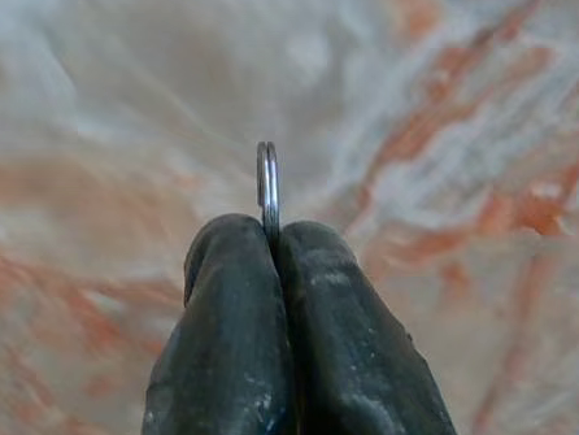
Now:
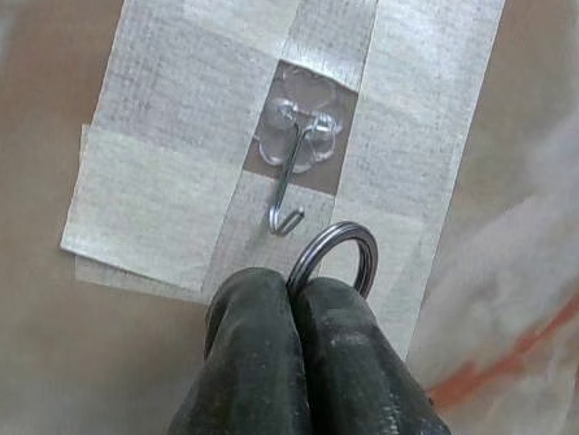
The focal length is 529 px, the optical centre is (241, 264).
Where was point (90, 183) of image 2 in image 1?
out of view
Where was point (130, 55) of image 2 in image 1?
out of view
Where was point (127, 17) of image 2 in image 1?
out of view
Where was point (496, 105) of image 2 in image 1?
out of view
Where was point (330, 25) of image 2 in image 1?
out of view
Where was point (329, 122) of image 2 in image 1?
out of view
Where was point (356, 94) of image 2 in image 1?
out of view
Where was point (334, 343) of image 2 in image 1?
on the gripper
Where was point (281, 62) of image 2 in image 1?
out of view
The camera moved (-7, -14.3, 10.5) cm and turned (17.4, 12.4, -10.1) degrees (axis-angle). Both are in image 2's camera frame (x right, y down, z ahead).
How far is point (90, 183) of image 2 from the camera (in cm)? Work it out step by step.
Match in image 1: out of view, so can't triangulate
Depth ~ 11.2 cm
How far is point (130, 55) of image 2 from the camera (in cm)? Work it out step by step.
Match in image 1: out of view, so can't triangulate
Depth ~ 10.7 cm
